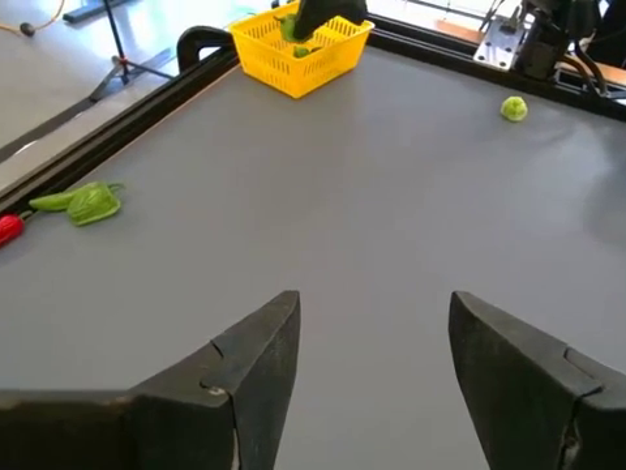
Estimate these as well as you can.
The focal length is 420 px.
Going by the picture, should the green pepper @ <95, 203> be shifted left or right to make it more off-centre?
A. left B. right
A
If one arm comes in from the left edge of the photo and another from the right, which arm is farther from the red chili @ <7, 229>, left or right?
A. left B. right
B
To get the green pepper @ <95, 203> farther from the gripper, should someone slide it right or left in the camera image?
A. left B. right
A
